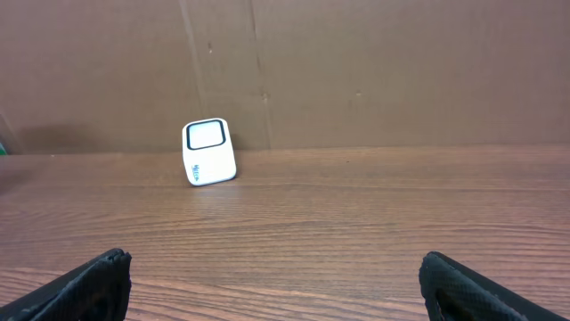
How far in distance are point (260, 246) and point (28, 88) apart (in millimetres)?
780

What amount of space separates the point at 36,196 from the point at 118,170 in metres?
0.15

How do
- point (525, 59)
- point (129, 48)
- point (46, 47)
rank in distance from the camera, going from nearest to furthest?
point (525, 59) < point (129, 48) < point (46, 47)

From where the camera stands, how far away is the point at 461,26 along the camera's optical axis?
0.49 meters

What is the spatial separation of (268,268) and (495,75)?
517mm

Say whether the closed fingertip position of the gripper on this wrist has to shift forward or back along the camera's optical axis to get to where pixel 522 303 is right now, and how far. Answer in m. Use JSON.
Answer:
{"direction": "back", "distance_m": 0.033}

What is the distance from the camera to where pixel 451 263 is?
8.1cm

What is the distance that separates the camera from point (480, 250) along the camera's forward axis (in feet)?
1.08

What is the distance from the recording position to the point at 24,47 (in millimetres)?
684

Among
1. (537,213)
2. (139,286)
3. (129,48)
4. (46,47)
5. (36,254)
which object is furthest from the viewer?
(46,47)

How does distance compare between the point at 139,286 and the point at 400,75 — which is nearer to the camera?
the point at 139,286

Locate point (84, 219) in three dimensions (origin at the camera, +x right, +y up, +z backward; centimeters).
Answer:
(-32.6, -10.0, -47.1)

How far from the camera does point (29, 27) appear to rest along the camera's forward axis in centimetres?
65.8

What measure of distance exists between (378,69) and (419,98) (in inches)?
3.90

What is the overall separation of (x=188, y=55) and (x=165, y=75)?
0.08 meters

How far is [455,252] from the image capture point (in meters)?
0.33

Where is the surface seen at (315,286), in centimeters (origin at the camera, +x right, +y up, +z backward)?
(3.6, -13.6, -30.8)

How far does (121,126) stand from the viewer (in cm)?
72.4

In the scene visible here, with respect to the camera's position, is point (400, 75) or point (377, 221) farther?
point (400, 75)

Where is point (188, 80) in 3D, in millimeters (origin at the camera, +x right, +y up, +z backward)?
(-207, 173, -634)

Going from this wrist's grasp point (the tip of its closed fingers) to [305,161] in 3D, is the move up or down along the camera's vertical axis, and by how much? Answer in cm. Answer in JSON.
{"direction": "up", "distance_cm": 3.0}

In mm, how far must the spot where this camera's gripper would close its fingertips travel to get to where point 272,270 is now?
258

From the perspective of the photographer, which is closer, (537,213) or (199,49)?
(537,213)

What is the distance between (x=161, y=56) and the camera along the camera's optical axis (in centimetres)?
62.2

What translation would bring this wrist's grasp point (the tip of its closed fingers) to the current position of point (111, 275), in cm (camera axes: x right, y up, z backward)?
(-5.0, 0.1, 1.0)

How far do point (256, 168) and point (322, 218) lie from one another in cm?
20.7

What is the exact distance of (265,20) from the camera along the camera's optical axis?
1.798ft
